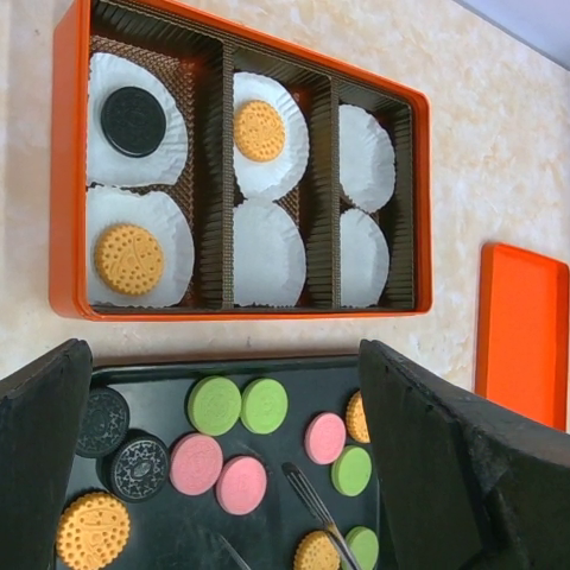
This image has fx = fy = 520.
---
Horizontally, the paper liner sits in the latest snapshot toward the left.
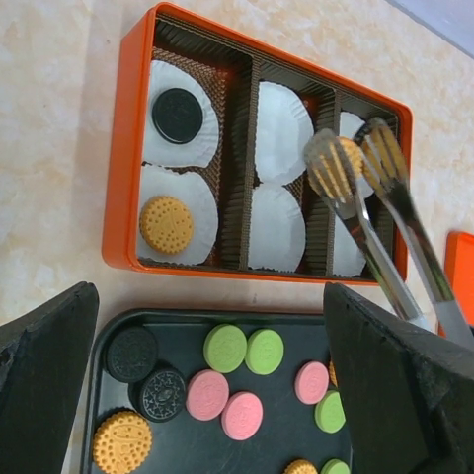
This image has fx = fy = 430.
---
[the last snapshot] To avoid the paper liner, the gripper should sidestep right.
